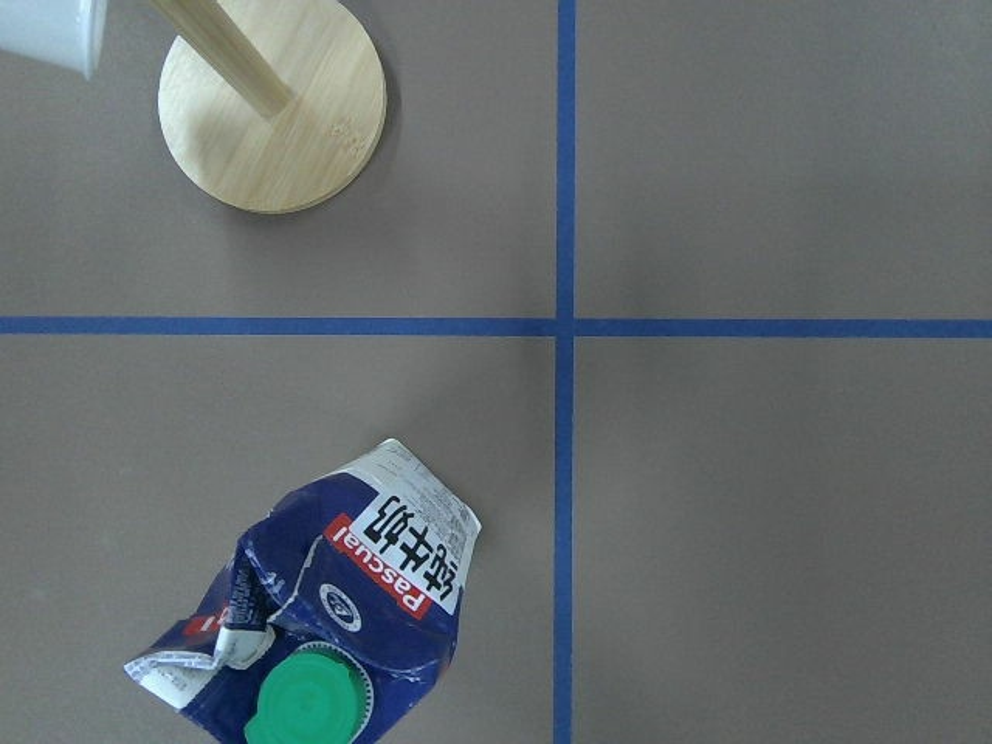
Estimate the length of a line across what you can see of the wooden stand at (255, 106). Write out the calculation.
Actual size ≈ 12.6 cm
Edge pixels: (158, 106), (385, 106)
Size in pixels = 385 − 158 = 227 px
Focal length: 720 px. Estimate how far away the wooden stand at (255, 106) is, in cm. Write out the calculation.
Depth = focal length × actual size ÷ size in pixels = 720 × 12.6 ÷ 227 = 40.0 cm
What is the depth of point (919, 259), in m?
0.39
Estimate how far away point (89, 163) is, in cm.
41.2
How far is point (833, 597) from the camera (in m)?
0.39
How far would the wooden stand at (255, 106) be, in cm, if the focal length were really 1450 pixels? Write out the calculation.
Depth = focal length × actual size ÷ size in pixels = 1450 × 12.6 ÷ 227 = 80.5 cm
